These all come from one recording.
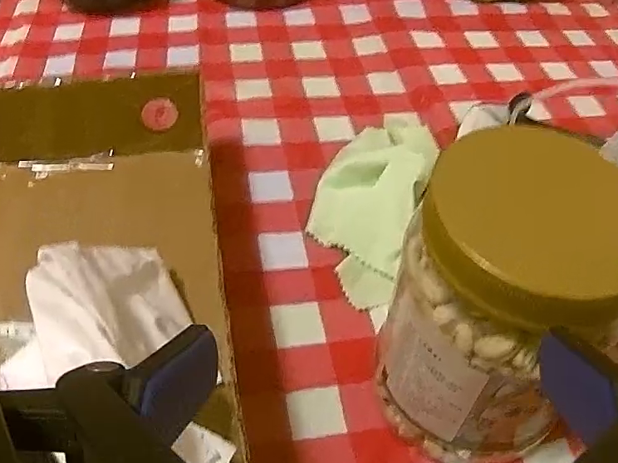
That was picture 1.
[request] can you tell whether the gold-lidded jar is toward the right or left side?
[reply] right
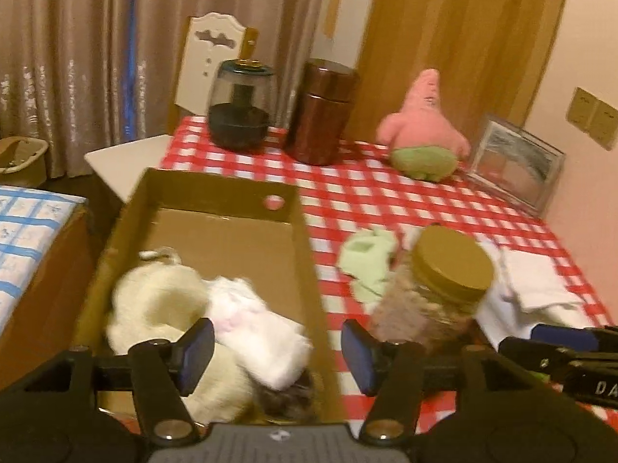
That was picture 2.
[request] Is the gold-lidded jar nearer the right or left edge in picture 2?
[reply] right
